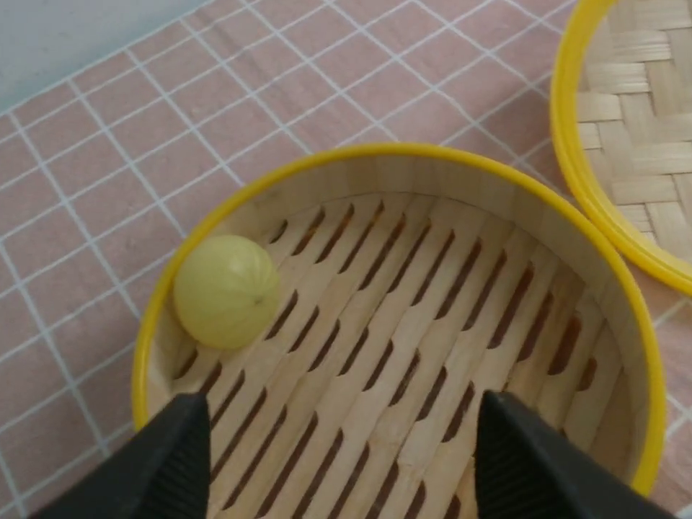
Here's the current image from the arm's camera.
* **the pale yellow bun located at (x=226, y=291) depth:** 29.6 cm
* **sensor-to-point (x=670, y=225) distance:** 36.3 cm
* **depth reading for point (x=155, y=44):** 48.1 cm
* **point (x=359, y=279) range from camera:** 34.0 cm
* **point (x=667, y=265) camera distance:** 34.3 cm
